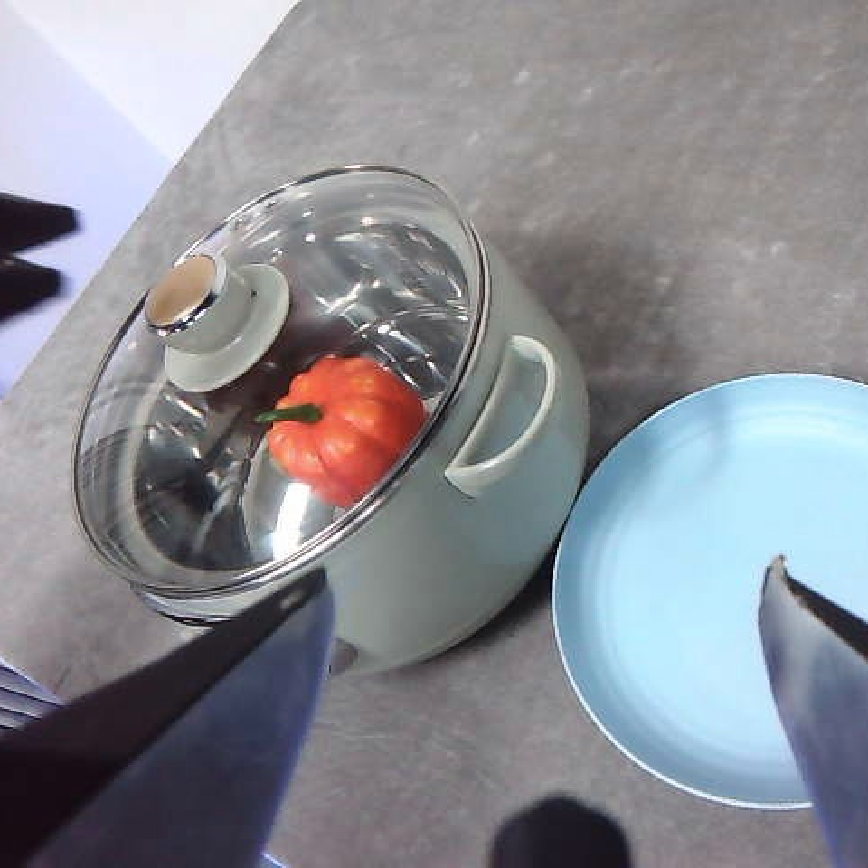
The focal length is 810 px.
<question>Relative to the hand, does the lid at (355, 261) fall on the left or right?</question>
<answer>I'd say left.</answer>
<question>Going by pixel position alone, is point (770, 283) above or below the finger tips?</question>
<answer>In the image, point (770, 283) is above the finger tips.</answer>
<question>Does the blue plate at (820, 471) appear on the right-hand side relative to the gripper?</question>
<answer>Yes</answer>
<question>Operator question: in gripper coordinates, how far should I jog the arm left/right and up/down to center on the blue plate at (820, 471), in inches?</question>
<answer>Move the gripper 5.2 inches to the right and 3.4 inches down.</answer>
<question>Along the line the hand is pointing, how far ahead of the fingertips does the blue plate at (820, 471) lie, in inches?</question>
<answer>About 9.6 inches, forward only.</answer>
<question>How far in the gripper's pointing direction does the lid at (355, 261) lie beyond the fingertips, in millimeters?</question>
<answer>357 millimeters.</answer>
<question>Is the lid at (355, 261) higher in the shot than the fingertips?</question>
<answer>Yes.</answer>
